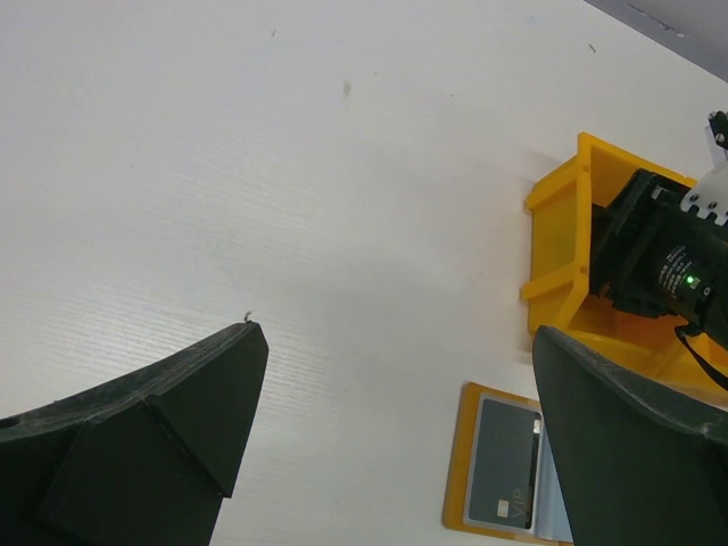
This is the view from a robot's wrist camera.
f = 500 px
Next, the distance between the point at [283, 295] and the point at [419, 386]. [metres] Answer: About 0.118 m, straight-line.
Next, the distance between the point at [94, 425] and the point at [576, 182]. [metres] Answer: About 0.383 m, straight-line.
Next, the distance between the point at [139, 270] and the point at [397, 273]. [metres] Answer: About 0.177 m, straight-line.
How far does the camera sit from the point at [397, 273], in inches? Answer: It's 15.1 in away.
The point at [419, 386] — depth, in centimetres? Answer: Depth: 36.1 cm.
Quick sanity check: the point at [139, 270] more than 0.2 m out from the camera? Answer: yep
